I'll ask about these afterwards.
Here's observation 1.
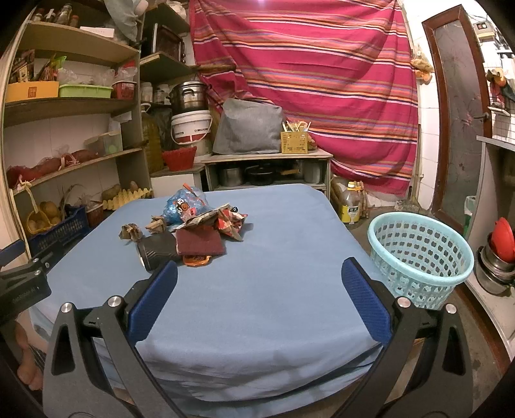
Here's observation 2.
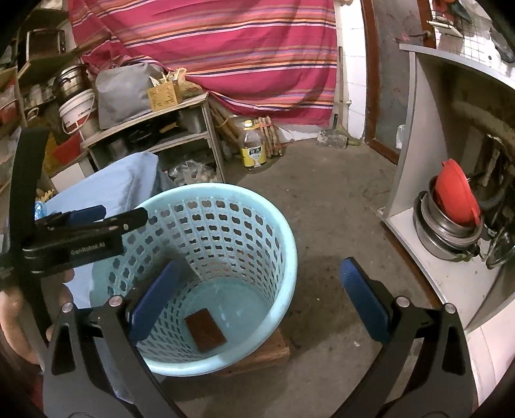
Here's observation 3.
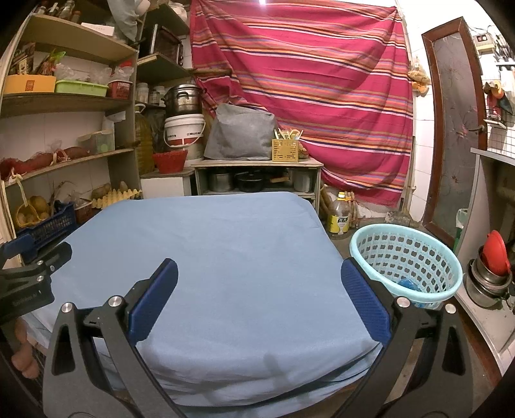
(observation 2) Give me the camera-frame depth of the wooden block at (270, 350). 11.7 inches
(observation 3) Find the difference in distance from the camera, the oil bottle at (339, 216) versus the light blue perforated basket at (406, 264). 37.7 inches
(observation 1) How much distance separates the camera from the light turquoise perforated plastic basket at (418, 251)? 14.5 inches
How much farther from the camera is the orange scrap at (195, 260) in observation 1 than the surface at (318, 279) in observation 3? 1.9 inches
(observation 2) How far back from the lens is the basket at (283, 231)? 8.0 inches
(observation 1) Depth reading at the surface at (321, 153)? 43.3 inches
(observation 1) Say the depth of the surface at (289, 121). 54.2 inches
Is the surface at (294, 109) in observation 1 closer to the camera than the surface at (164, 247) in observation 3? no
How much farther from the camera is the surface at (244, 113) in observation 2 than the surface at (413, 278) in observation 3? 36.8 inches
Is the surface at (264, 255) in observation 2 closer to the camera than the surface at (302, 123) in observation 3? yes
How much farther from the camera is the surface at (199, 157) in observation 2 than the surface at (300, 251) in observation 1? 34.7 inches
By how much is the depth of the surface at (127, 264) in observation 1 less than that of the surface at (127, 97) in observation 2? 17.9 inches
